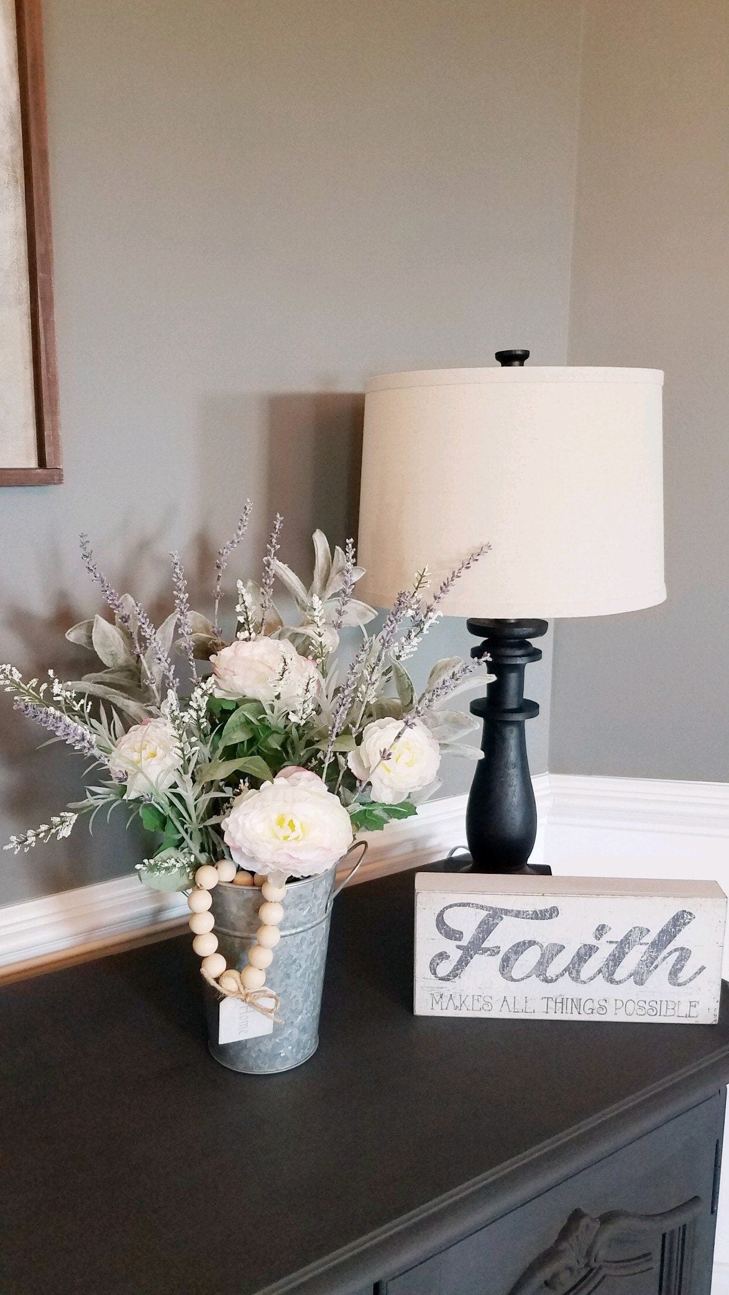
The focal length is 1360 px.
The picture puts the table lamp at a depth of 1.47 meters.
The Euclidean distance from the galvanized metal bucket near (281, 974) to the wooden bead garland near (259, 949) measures 0.06 meters.
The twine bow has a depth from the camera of 1.29 meters.
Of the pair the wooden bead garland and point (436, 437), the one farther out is point (436, 437).
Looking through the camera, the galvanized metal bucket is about 1.32 meters away.
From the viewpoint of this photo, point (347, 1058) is 1.37 meters away.
